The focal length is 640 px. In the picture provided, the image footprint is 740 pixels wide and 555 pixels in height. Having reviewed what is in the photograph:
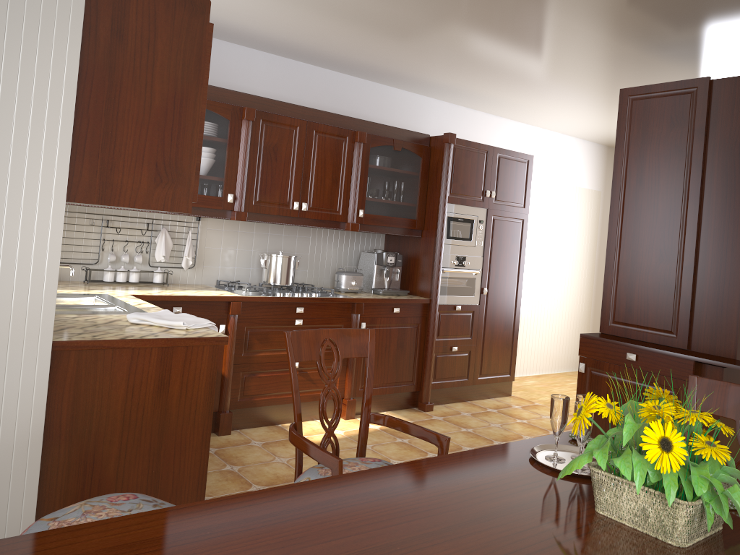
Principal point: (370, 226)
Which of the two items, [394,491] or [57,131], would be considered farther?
[57,131]

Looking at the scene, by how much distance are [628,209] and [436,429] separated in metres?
1.86

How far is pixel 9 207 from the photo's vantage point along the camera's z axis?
1.79 metres

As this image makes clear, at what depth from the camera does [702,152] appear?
10.7 feet

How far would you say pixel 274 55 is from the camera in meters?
4.50

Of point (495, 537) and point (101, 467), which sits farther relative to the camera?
point (101, 467)

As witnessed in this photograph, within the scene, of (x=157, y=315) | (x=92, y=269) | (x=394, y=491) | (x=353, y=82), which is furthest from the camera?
(x=353, y=82)

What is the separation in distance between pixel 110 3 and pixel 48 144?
545 mm

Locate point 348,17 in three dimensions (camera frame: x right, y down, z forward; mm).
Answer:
(-120, -1172, 3588)

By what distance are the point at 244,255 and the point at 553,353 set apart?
3664mm

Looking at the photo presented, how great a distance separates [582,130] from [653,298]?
3185 mm

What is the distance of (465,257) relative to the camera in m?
4.93

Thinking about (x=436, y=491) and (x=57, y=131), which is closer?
(x=436, y=491)

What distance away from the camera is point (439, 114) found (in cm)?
548

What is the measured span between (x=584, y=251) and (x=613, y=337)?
11.4 ft

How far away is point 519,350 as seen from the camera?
625cm

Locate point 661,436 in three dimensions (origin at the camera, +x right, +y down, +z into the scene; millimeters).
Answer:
(490, 354, 1074)

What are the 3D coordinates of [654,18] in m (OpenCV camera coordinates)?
(1.42, -1.04, 3.19)

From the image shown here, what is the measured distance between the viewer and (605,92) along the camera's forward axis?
15.5 feet

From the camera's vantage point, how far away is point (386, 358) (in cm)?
449

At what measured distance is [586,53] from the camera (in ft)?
12.6

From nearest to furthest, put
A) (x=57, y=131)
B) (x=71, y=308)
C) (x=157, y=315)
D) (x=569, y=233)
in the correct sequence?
(x=57, y=131) < (x=157, y=315) < (x=71, y=308) < (x=569, y=233)

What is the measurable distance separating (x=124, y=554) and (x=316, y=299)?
10.4 ft
